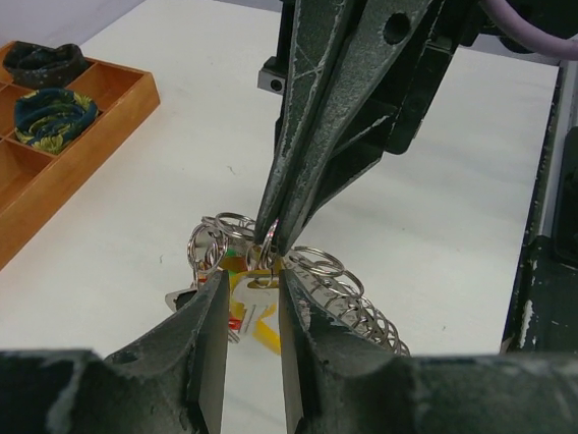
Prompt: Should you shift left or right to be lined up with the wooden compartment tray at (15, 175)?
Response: My answer: left.

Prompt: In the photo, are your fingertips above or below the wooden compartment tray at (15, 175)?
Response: In the photo, the fingertips are below the wooden compartment tray at (15, 175).

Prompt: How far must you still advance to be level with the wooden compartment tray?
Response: Close to 26.9 cm.

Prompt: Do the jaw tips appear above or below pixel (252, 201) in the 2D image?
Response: The jaw tips appear below pixel (252, 201) in the 2D image.

